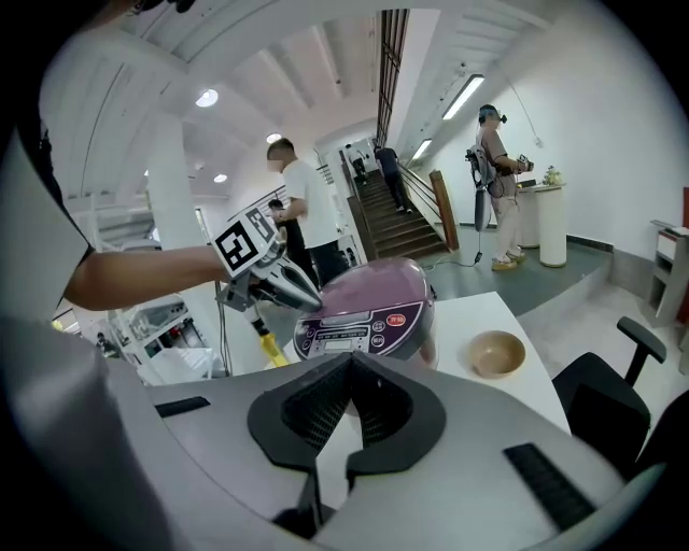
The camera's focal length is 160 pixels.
Distance, the surface at <440, 260> to the surface at <483, 265>? Roughly is fine. Reply in plain English.
My estimate is 63 cm.

distance from camera to the surface at <212, 255>? Roughly is fine. Reply in plain English.
It's roughly 19 cm from the lens.

Does the gap between the lens and the surface at <427, 248> exceed 200 cm?
Yes.

What depth does the camera see the surface at <483, 265> at? Roughly is fine. Reply in plain English.
Looks like 166 cm.

Between the surface at <206, 215> and the surface at <427, 248>, what's the distance? Roughly is fine. Reply in plain English.
They're about 821 cm apart.

Which is more close to camera, the surface at <255, 217> or the surface at <206, 215>? Reply in plain English.
That's the surface at <255, 217>.

Give me the range from the camera to the surface at <272, 194>. Roughly is fine. Reply in plain English.
605 cm, roughly.

Need depth of the surface at <440, 260> from the camera. Roughly is fine. Reply in plain English.
220 cm.

